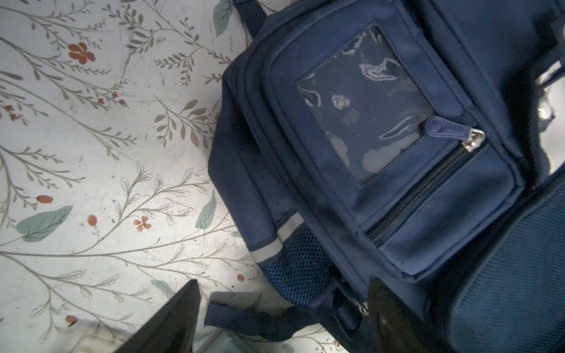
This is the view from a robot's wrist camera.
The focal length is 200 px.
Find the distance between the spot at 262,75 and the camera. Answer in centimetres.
12.9cm
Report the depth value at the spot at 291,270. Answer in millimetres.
176mm
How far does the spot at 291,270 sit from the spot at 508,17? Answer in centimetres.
26.1cm
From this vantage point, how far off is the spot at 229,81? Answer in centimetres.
14.5cm
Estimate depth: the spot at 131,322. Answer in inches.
6.5in
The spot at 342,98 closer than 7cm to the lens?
No
